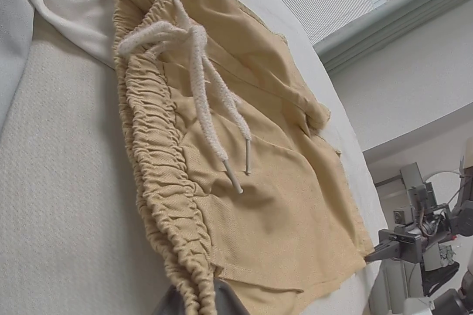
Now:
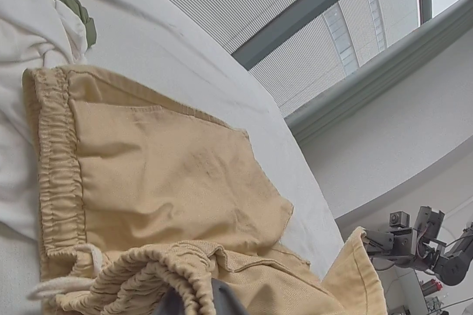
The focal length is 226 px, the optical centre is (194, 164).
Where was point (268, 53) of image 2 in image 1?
out of view
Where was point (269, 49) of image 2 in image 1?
out of view
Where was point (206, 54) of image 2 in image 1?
out of view
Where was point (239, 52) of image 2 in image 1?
out of view
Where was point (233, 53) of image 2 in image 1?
out of view
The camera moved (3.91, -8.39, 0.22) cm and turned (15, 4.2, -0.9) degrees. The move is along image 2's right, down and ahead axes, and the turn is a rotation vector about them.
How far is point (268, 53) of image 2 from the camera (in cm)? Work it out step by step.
Same point in image 1: out of view, so can't triangulate
Depth ≈ 130.6 cm
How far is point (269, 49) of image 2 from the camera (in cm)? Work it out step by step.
Same point in image 1: out of view, so can't triangulate
Depth ≈ 127.8 cm
